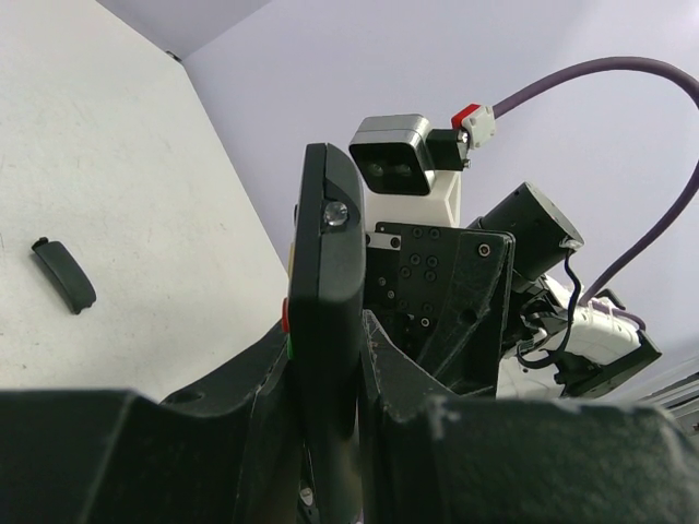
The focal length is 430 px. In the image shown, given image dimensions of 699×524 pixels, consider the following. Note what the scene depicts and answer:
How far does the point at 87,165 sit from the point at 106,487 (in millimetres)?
488

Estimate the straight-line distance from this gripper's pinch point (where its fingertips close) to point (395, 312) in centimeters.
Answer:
10.0

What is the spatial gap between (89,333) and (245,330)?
254mm

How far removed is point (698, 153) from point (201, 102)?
0.959 m

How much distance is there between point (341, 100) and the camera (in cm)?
85.2

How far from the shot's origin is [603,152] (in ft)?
2.546

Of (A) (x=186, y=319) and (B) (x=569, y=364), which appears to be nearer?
(A) (x=186, y=319)

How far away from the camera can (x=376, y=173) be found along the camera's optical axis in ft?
0.803

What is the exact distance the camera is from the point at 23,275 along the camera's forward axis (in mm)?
307

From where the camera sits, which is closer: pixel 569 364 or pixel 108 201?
pixel 108 201

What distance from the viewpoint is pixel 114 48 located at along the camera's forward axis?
0.616 m

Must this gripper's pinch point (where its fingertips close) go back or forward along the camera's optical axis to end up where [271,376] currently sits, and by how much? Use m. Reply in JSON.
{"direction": "back", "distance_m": 0.064}

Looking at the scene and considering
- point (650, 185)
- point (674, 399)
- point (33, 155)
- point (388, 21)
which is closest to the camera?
point (33, 155)

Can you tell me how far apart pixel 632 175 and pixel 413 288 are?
0.742 m

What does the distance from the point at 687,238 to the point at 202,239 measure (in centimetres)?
83.0

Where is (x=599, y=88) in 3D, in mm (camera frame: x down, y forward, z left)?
(-323, 771, -457)

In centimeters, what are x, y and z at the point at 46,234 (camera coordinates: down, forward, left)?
(-2.7, 34.4, 24.4)

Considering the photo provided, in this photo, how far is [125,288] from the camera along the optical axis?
1.308 ft

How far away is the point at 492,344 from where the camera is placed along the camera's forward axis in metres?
0.214

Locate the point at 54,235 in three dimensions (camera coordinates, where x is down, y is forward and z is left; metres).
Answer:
(-0.026, 0.351, 0.242)

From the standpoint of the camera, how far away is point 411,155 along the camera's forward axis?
0.735 ft

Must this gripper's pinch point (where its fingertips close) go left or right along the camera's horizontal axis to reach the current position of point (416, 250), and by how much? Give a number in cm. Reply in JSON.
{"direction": "right", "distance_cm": 4.3}

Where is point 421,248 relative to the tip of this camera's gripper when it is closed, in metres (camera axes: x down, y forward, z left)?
(-0.027, 0.084, -0.045)

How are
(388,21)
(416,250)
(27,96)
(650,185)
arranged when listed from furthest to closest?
1. (388,21)
2. (650,185)
3. (27,96)
4. (416,250)

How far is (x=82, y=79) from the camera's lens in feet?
1.635

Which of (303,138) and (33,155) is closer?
(33,155)

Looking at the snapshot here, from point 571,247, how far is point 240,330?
42.5 centimetres
